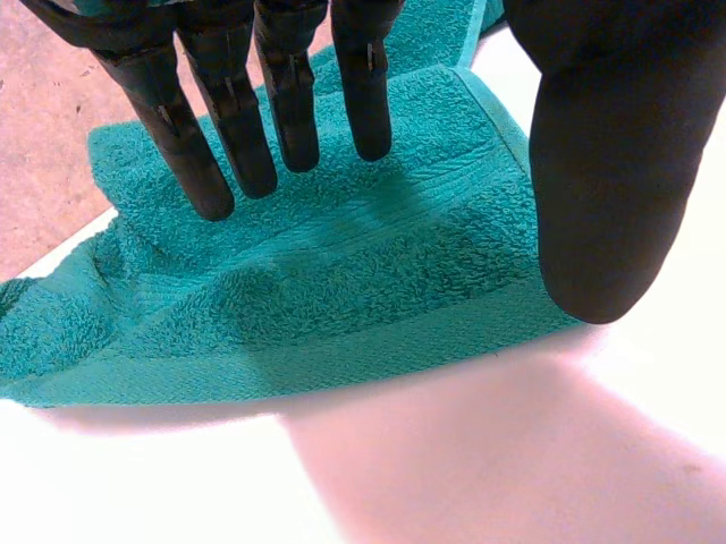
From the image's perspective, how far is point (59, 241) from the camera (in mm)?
510

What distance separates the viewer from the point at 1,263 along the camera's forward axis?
0.491 m

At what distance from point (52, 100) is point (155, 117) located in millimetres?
463

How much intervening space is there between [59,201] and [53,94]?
4.46 inches

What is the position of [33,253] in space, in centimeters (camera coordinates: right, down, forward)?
(-37.7, -2.6, 50.3)

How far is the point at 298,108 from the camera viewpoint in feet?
0.483

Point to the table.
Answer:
(511, 455)

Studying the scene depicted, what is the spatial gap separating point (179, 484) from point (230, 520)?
2.7 centimetres

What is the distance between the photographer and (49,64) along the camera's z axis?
454mm

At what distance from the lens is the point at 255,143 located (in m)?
0.140

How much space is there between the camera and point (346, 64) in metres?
0.145

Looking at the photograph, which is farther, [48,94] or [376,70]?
[48,94]

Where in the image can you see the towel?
(342,261)

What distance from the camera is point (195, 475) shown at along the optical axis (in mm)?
140

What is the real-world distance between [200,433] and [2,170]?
48.0 centimetres

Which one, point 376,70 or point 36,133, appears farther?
point 36,133

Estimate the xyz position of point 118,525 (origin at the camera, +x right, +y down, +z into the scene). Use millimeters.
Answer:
(-78, 80, 140)

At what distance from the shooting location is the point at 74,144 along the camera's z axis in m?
0.487
